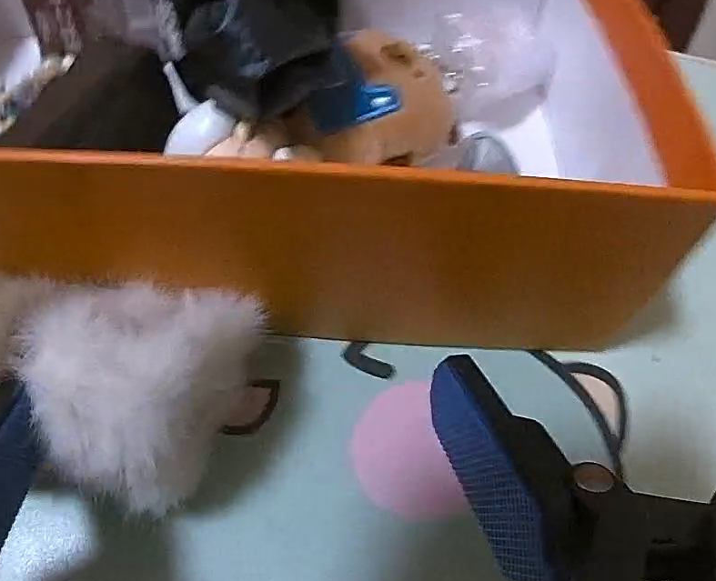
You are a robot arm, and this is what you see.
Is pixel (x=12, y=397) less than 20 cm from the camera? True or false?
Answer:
True.
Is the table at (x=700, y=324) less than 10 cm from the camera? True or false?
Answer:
False.
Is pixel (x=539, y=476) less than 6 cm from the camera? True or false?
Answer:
False.
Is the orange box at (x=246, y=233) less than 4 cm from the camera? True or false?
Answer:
False.
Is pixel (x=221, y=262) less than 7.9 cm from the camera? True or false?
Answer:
False.
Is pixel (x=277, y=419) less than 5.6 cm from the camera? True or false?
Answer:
False.
